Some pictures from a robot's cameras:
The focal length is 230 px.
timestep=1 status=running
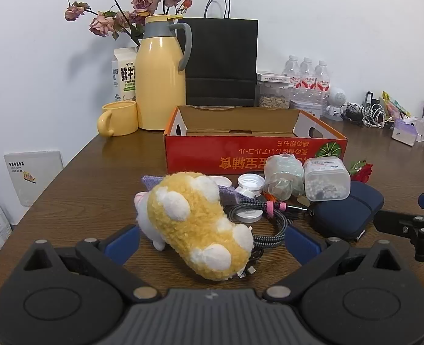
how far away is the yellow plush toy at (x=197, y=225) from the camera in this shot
Roughly 169 mm from the viewpoint.
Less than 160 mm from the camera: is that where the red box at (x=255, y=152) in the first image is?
Nope
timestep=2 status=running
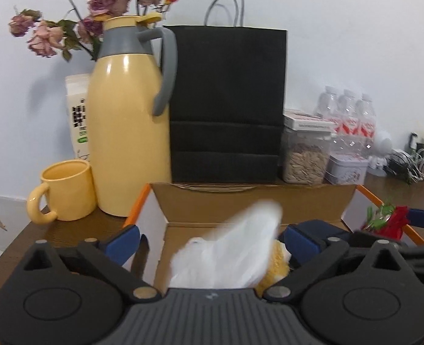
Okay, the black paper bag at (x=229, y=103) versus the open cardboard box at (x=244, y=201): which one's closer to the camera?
The open cardboard box.
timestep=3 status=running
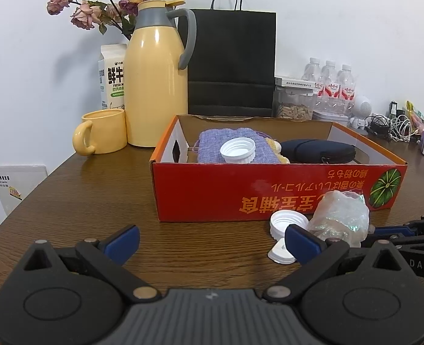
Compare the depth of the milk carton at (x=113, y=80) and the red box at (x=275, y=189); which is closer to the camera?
The nearer one is the red box.
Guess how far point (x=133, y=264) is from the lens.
184 mm or so.
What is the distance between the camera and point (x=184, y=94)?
I'd say 448 mm.
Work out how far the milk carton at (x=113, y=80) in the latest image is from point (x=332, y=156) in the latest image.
Roughly 473 mm in a straight line.
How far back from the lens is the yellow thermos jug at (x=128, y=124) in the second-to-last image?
It's about 298 mm away.
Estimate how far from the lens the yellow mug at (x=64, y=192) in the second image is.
Roughly 299 mm.
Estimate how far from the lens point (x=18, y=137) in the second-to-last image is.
Roughly 539 mm.
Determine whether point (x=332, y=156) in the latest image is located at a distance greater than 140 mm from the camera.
Yep
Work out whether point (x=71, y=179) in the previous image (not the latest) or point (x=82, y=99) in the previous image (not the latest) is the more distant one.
Point (x=82, y=99) in the previous image (not the latest), it's more distant.
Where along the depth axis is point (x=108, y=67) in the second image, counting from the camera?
Depth: 276 mm.
